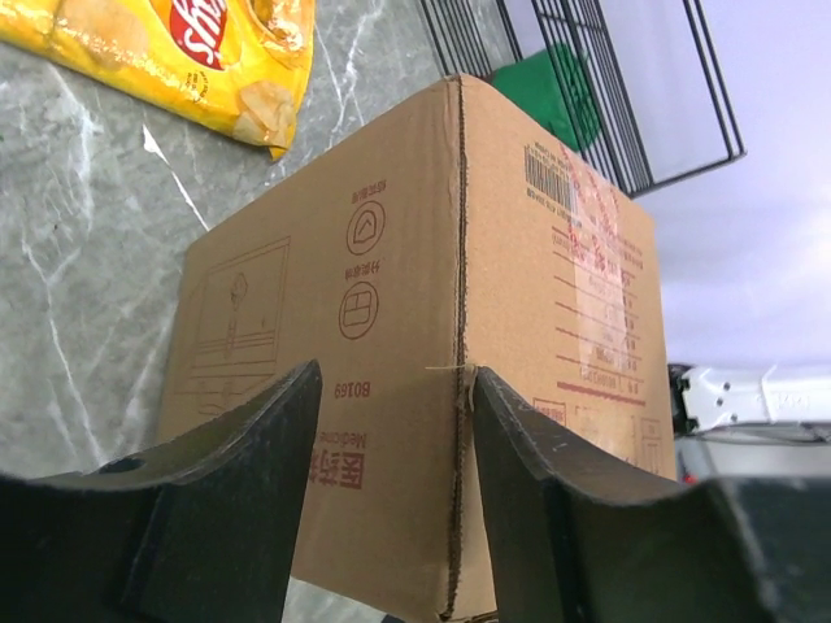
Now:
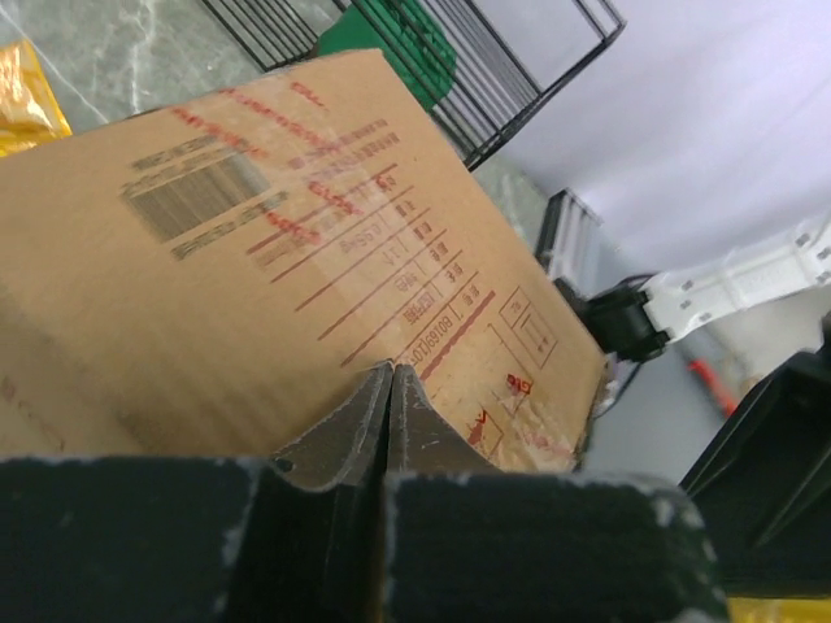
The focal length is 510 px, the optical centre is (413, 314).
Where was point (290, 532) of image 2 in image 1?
on the gripper
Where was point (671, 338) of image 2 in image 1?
[699, 426]
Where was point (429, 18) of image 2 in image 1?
[592, 86]
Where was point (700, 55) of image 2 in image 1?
[793, 204]
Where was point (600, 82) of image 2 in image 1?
[699, 197]
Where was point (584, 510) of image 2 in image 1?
on the gripper
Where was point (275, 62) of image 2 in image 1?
[455, 73]
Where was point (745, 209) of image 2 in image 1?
[784, 353]
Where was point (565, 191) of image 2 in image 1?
hidden
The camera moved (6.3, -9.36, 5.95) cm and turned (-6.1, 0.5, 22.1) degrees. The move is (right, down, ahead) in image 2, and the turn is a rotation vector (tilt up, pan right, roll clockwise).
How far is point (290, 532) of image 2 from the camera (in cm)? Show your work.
In image 1: it moves with the camera, so can't triangulate
Depth ≈ 4.5 cm
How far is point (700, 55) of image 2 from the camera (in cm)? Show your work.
In image 1: (793, 204)
Lens distortion: small
Without the rotation = (793, 204) rotated by (6.1, -0.5, -22.1) degrees = (721, 6)
Shift in y = 6 - 55 = -49 px
Pixels from centre = 6 - 314 = -308 px
Depth = (focal length · move down - pixels from centre · move ahead) / shift = (510 · (-9.36) - (-308) · 5.95) / (-49) = (-4773.6 - (-1832.6)) / (-49) = -2941 / (-49) = 60.0 cm
